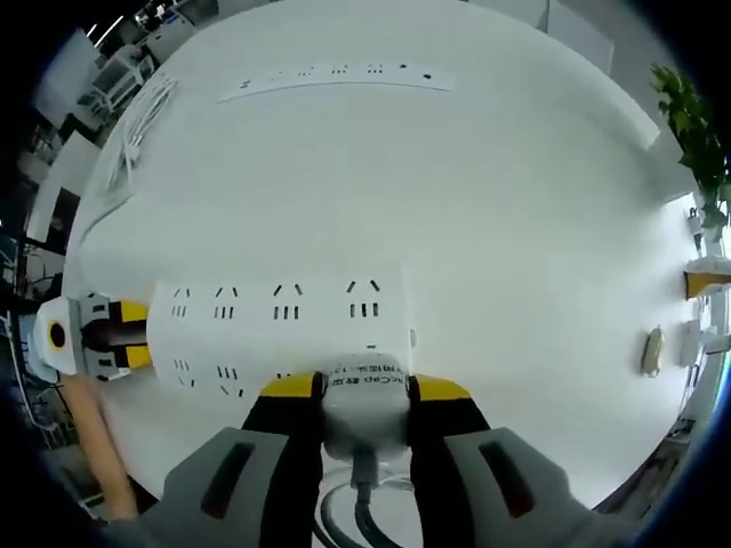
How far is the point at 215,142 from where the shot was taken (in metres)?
0.20

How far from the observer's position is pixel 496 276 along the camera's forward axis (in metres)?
0.17

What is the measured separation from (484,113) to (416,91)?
78mm

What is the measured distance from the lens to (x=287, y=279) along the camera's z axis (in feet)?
0.56

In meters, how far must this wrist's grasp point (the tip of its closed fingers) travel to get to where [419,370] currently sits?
0.04

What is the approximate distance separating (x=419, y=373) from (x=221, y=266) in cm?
17.6

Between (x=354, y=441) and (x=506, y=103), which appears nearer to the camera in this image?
(x=354, y=441)

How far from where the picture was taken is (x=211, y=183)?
19.0cm

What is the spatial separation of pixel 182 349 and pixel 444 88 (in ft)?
1.17

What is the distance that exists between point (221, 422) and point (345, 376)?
0.506ft

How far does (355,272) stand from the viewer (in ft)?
0.56

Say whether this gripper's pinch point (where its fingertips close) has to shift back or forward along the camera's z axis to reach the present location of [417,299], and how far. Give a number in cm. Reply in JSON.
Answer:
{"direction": "forward", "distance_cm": 3.7}

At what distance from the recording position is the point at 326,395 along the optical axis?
8.7cm

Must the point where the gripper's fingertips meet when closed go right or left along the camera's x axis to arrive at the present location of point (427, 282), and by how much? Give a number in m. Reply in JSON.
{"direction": "right", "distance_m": 0.033}

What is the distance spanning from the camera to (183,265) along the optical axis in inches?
6.95

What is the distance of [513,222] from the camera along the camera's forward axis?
6.82 inches

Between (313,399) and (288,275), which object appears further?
(288,275)

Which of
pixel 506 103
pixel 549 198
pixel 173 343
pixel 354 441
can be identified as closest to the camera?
pixel 354 441

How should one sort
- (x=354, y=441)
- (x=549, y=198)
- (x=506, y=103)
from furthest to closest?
1. (x=506, y=103)
2. (x=549, y=198)
3. (x=354, y=441)

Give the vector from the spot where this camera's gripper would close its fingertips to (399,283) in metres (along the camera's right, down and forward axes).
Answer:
(0.012, -0.047, 0.037)

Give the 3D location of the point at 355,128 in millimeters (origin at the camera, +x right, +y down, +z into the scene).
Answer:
(-9, -132, 193)

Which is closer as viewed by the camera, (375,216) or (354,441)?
(354,441)

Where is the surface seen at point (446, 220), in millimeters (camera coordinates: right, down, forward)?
(62, -39, 175)

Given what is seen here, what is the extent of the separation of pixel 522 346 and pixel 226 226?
263 mm

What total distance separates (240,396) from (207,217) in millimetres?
156

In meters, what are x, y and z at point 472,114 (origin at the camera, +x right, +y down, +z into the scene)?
(0.112, -0.165, 0.195)

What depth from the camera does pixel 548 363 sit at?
151 mm
